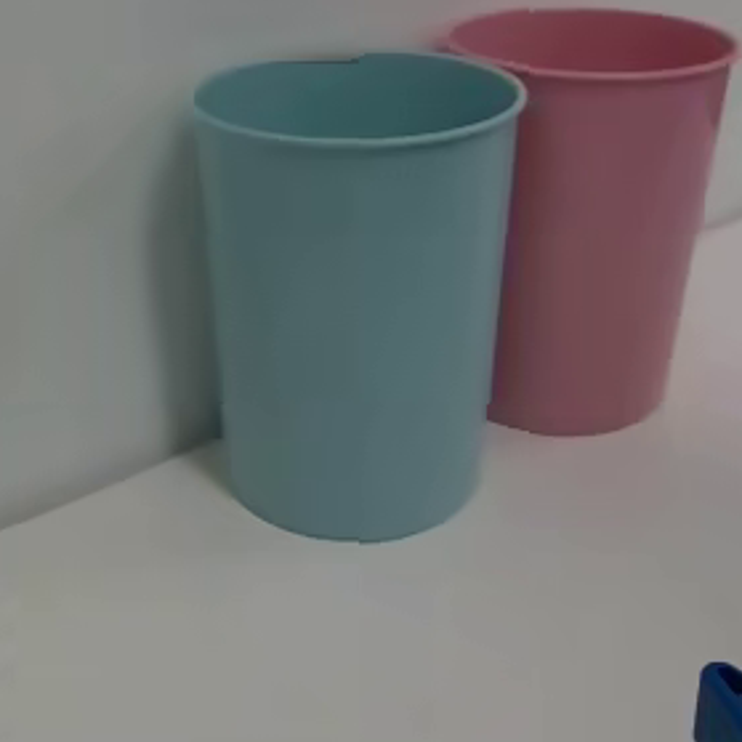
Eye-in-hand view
the light blue bin at pixel <355, 296>_width: 14cm.
estimated 3D distance, the pink bin at pixel <605, 216> to the light blue bin at pixel <355, 296>: 17cm.
